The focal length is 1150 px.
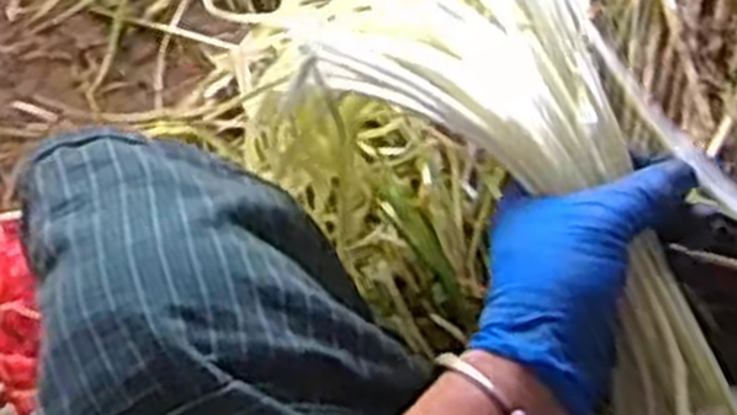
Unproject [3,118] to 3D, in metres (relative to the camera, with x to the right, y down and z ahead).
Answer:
(-0.293, -0.072, 0.947)

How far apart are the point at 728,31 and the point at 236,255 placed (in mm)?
317

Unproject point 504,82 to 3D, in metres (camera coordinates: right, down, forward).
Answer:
(0.058, -0.053, 0.487)

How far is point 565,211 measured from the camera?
45.3 cm

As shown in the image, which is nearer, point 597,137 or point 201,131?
point 597,137

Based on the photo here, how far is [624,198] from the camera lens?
455 millimetres

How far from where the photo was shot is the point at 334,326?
49.3 cm

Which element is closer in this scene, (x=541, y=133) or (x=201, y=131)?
(x=541, y=133)

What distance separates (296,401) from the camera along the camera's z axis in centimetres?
46.6

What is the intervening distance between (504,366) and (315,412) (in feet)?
0.272

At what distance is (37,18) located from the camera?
976 mm

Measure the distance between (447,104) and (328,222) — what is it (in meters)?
0.337

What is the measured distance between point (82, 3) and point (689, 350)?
2.207ft

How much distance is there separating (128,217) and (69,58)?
19.96 inches

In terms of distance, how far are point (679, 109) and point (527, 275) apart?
23.4cm

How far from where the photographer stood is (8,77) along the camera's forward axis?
3.144 feet

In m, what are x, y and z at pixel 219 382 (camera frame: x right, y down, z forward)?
(-0.056, 0.066, 0.446)

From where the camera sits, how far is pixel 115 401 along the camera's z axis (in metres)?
0.455

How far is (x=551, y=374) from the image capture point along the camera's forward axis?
425 millimetres

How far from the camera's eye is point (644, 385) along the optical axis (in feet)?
1.514
